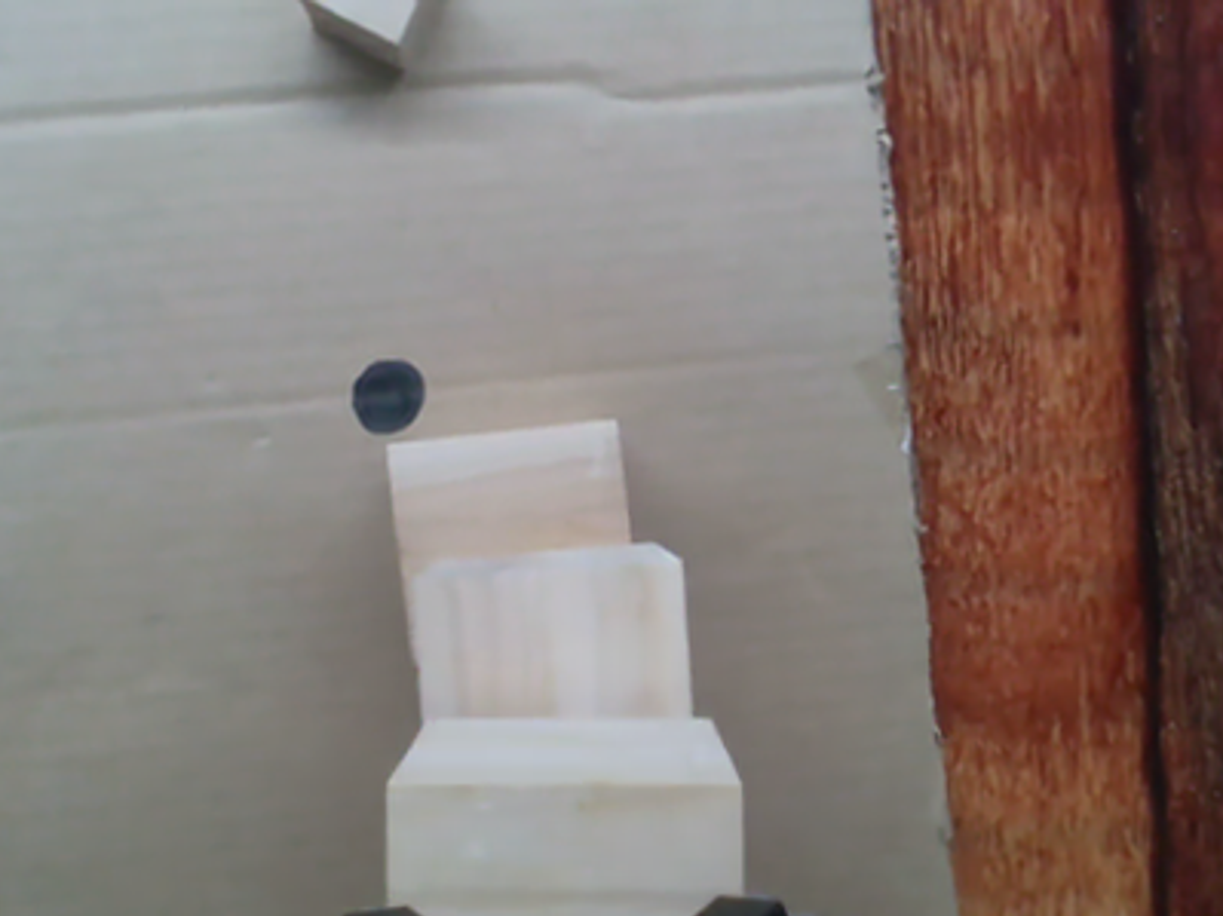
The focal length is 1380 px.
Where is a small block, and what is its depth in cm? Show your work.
Position in the image: (550, 632)
Edges: (412, 634), (688, 630)
Apparent size = sqrt((688 - 412)**2 + (634 - 630)**2) = 276 px
Actual size ~ 6.0 cm
Distance from the camera = focal length * actual size / apparent size = 1380 * 6.0 / 276 = 30.0 cm
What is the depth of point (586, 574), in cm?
30.0
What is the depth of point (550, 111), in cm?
40.9
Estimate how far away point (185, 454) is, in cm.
41.0
